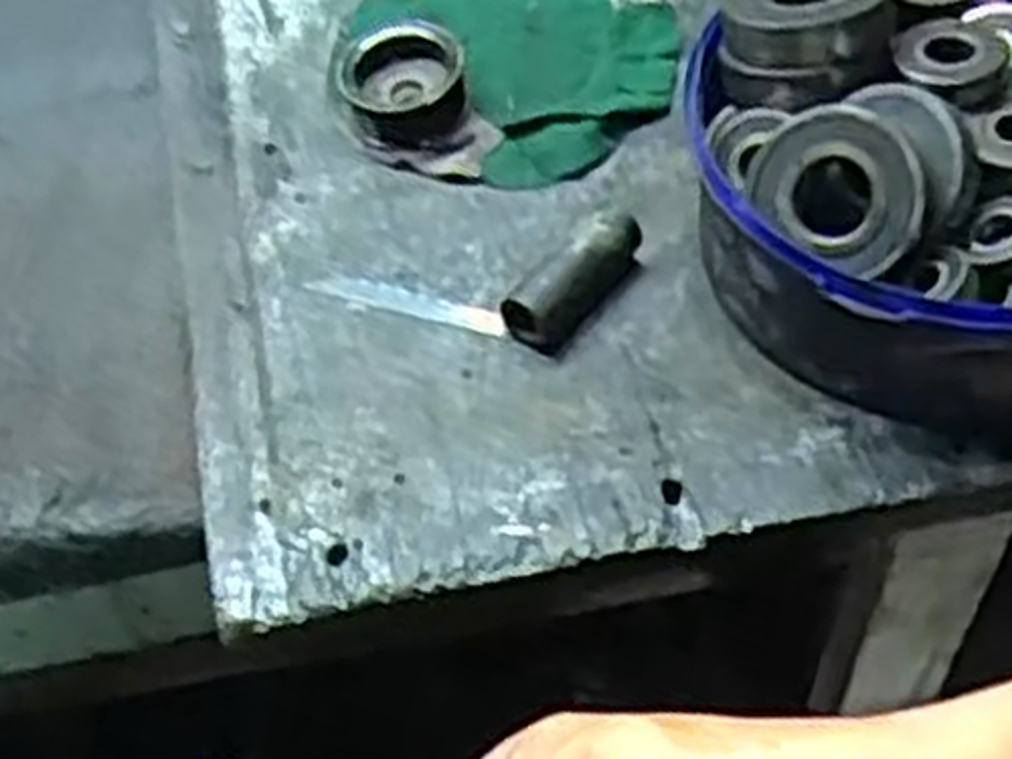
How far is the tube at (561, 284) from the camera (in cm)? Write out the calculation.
Edge pixels: (515, 340), (636, 220)
Real size ≈ 7.5 cm
Apparent size = sqrt((636 - 515)^2 + (340 - 220)^2) = 170 px
Focal length ≈ 1470 px
Distance = focal length * real size / apparent size = 1470 * 7.5 / 170 = 64.9 cm
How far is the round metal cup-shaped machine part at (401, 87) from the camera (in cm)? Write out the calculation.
Edge pixels: (335, 87), (467, 87)
Real size ≈ 6.3 cm
Apparent size = 467 - 335 = 132 px
Distance = focal length * real size / apparent size = 1470 * 6.3 / 132 = 70.2 cm
